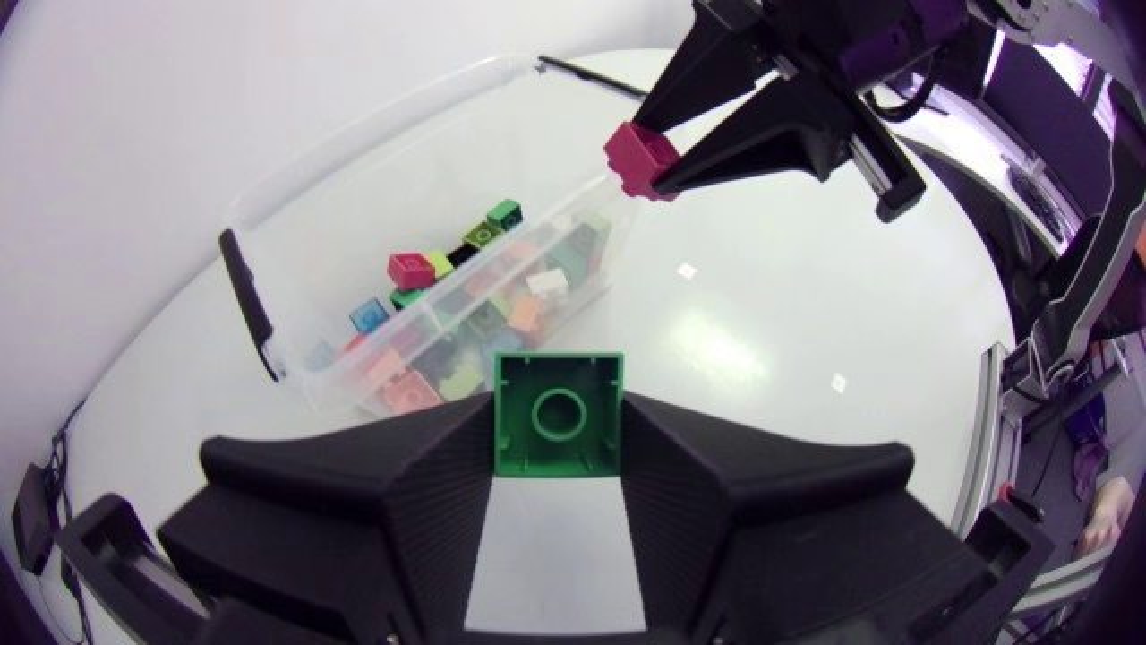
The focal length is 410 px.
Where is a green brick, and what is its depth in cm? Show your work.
Position in the image: (555, 387)
Edges: (558, 353), (558, 475)
Apparent size = 475 − 353 = 122 px
Actual size ≈ 3.0 cm
Depth = focal length × actual size ÷ apparent size = 410 × 3.0 ÷ 122 = 10.1 cm
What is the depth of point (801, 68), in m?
0.133
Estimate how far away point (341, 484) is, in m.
0.035
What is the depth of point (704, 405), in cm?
31.3
